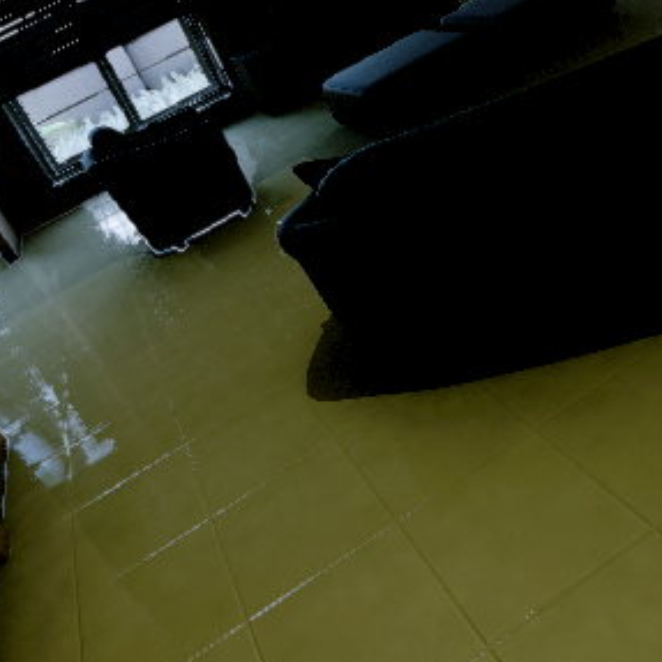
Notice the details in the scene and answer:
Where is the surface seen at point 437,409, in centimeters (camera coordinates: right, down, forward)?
(36, 26, 252)

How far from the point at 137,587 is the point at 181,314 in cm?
186

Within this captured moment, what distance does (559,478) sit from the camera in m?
2.07

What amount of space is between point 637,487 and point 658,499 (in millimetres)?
64

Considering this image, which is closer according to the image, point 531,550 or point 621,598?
point 621,598

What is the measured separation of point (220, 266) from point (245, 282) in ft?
1.35

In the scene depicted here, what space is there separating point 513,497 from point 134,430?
5.86 ft

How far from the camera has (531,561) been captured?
190cm

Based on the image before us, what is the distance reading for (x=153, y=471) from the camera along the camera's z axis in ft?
9.61

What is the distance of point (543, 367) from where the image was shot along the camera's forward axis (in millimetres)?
2471

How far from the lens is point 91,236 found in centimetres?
610

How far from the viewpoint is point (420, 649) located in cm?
184

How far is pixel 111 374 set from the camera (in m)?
3.79

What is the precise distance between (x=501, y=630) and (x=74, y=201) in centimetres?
643

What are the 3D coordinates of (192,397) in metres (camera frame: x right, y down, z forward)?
(-0.60, 0.29, 3.27)

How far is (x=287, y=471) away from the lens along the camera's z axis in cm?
259

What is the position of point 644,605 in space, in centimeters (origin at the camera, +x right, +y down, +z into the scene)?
(71, 61, 169)

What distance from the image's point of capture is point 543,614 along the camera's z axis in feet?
5.82

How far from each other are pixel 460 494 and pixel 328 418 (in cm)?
70
